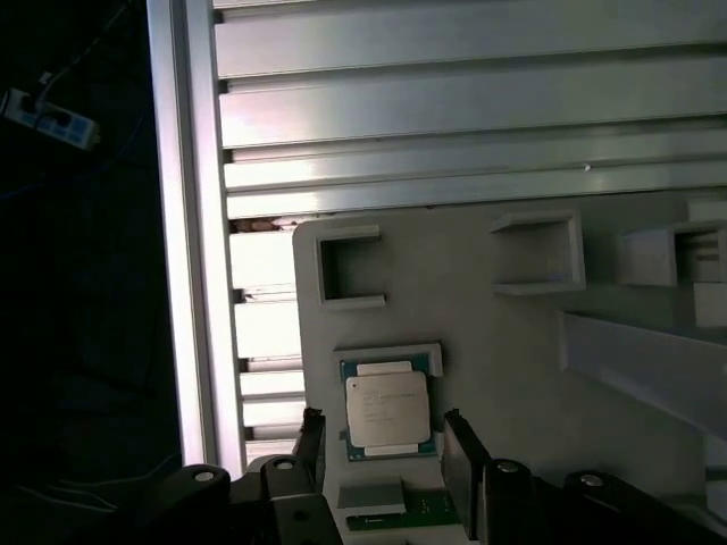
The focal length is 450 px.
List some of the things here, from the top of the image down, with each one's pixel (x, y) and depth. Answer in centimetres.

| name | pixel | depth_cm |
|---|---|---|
| white power strip | [81, 132] | 108.2 |
| green circuit board | [433, 506] | 23.5 |

